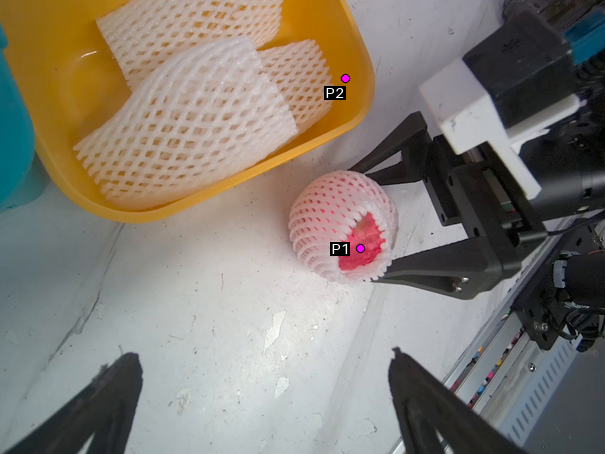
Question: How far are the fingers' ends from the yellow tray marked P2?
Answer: About 232 mm.

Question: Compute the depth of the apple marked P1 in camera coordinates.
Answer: About 188 mm.

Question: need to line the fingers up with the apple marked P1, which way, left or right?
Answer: Right.

